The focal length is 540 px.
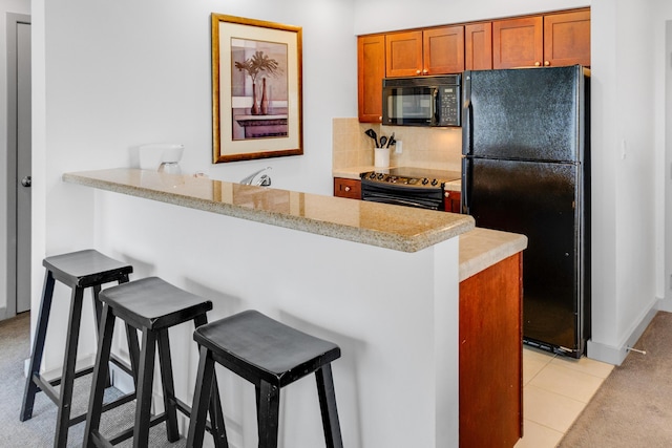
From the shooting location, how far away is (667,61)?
142 inches

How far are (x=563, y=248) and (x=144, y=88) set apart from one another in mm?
2486

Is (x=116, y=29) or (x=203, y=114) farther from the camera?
(x=203, y=114)

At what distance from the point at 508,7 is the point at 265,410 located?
319cm

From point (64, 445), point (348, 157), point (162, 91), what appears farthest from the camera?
point (348, 157)

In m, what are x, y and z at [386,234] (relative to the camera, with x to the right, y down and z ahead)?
(0.13, 0.03, 1.36)

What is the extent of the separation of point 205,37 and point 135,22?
48 cm

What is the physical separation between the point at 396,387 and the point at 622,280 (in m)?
2.16

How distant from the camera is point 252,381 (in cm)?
148

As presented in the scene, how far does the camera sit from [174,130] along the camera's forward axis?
3215 mm

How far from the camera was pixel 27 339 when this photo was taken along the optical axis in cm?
331

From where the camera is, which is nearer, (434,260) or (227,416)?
(434,260)

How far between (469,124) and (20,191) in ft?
9.70

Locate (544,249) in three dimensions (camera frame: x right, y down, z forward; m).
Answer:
(1.18, 0.14, 3.09)

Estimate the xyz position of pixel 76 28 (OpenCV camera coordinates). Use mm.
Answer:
(-1273, -957, 2664)

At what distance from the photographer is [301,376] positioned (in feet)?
4.73

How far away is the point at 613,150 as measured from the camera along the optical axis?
293cm

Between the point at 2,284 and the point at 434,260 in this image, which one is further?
the point at 2,284

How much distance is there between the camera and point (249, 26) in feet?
11.8

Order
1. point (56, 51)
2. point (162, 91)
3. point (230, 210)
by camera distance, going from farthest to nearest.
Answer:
1. point (162, 91)
2. point (56, 51)
3. point (230, 210)

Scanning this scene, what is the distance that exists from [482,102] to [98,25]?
6.98 ft

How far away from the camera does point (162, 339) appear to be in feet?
7.09

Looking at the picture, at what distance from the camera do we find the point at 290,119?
13.0ft
